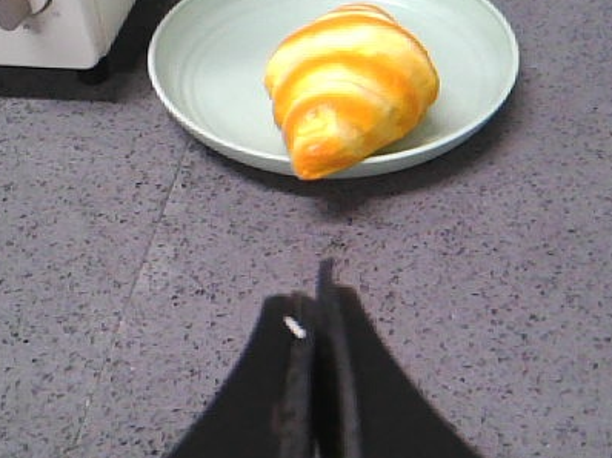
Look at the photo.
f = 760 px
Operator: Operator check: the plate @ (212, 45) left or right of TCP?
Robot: I'd say left.
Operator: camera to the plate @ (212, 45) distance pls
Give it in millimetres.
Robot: About 443 mm from the camera.
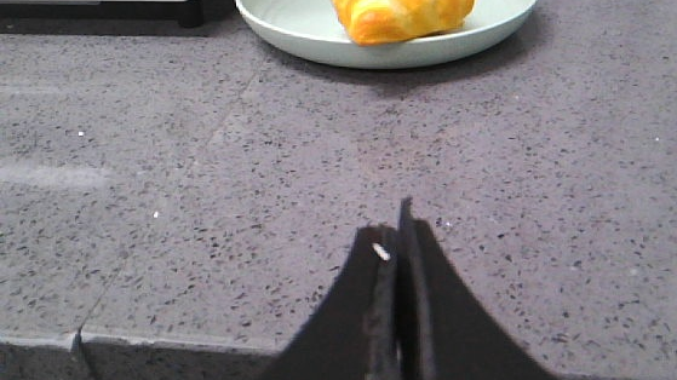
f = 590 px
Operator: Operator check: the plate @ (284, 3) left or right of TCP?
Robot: I'd say left.
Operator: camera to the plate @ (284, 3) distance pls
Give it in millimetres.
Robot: About 422 mm from the camera.
